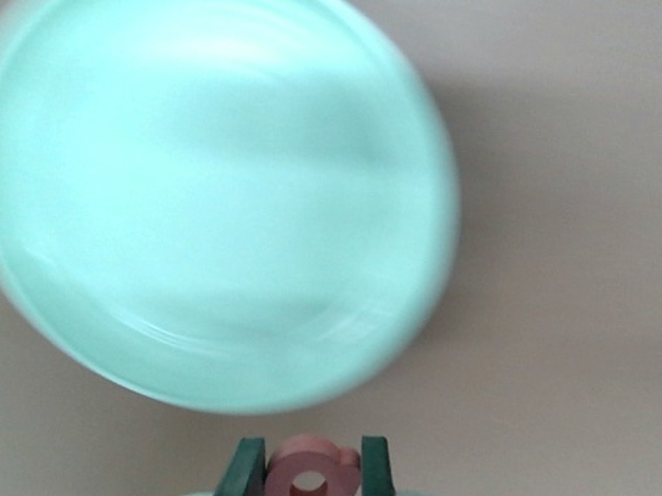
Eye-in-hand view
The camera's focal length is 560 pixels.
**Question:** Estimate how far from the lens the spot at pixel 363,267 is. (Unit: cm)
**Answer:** 25.4 cm.

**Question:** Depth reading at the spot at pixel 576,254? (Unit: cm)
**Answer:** 25.5 cm.

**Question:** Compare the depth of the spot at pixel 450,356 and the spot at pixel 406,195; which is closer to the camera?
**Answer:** The spot at pixel 406,195.

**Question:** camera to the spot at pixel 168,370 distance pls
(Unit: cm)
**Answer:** 27.0 cm.

